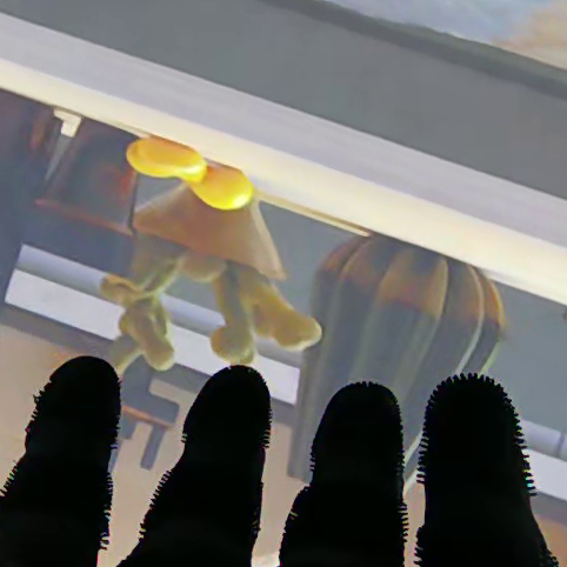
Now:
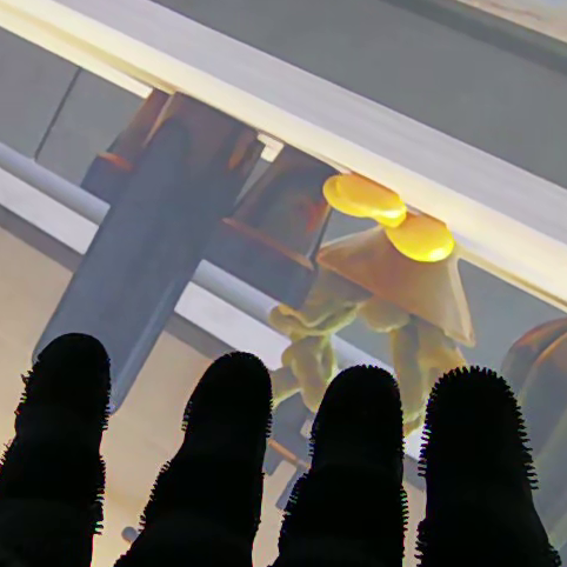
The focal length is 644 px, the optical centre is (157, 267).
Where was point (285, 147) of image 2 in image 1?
[83, 120]
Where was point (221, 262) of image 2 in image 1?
[42, 244]
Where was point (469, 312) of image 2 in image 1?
[276, 248]
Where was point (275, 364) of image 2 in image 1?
[114, 332]
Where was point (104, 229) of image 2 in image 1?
out of view
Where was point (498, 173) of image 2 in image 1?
[279, 117]
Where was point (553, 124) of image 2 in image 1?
[317, 65]
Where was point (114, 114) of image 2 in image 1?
out of view
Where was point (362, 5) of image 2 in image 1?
out of view
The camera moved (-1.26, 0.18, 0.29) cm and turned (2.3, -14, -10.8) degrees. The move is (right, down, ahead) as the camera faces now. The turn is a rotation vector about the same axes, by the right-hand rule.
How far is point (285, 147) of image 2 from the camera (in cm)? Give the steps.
In image 1: (83, 120)
Lens distortion: small
Corrected for the turn = (83, 120) rotated by (-2.3, 14, 10.8) degrees = (267, 150)
Disparity in x = 267 - 285 = -18 px
Pixels from centre = 267 - 157 = 110 px
Depth = (focal length * move right - pixels from centre * move ahead) / disparity = (644 * (-1.26) - 110 * 0.29) / (-18) = (-811.44 - 31.9) / (-18) = -843.34 / (-18) = 46.9 cm
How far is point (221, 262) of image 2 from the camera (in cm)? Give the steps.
In image 1: (42, 244)
Lens distortion: small
Corrected for the turn = (42, 244) rotated by (-2.3, 14, 10.8) degrees = (204, 264)
Disparity in x = 204 - 221 = -17 px
Pixels from centre = 204 - 157 = 47 px
Depth = (focal length * move right - pixels from centre * move ahead) / disparity = (644 * (-1.26) - 47 * 0.29) / (-17) = (-811.44 - 13.63) / (-17) = -825.07 / (-17) = 48.5 cm
